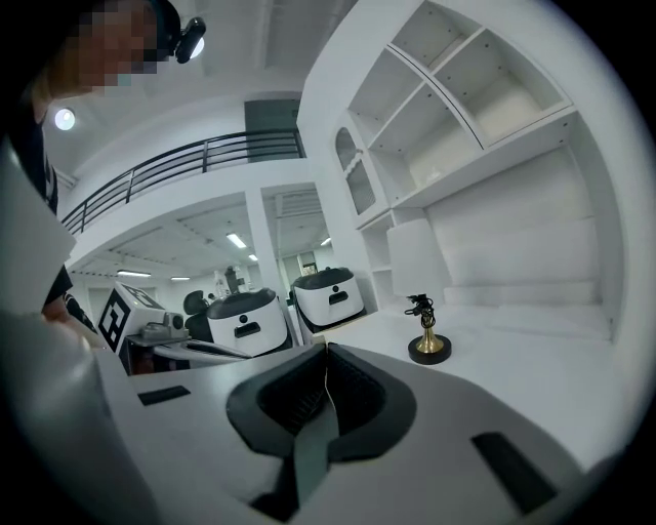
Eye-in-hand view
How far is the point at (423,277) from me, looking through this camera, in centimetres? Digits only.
33.5

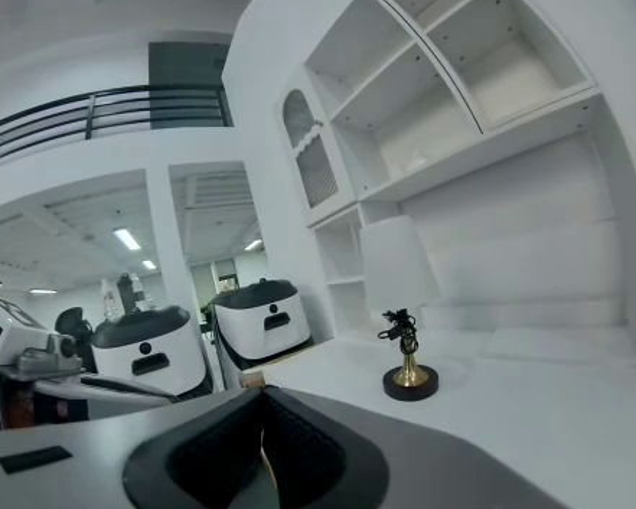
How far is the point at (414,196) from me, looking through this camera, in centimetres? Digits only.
84.0

